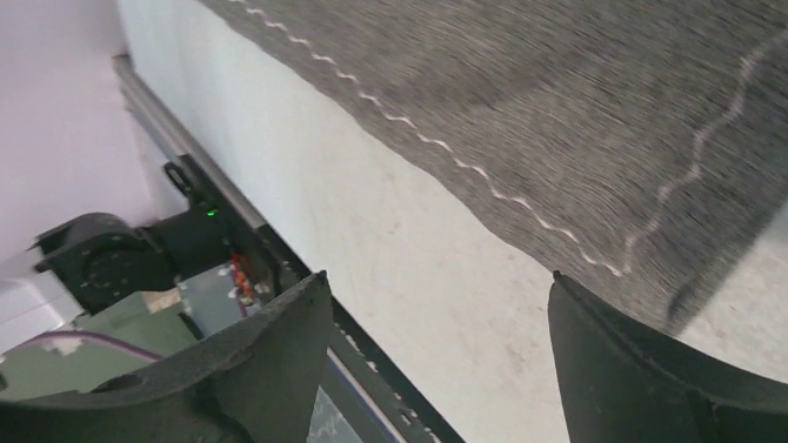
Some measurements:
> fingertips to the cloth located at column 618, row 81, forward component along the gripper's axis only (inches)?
1.9 inches
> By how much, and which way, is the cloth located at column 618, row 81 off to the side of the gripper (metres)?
0.054 metres right
